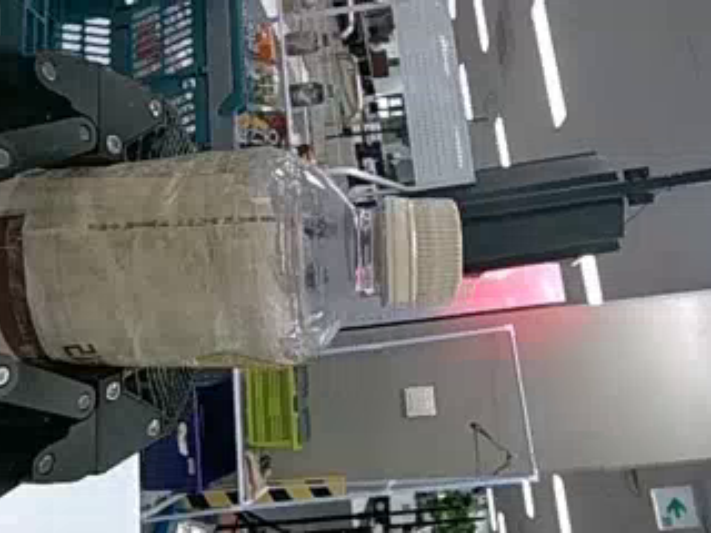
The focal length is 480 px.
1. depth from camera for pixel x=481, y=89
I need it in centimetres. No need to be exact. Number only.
664
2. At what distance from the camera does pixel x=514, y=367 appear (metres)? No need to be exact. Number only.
1.99
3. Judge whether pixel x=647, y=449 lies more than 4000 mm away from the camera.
no
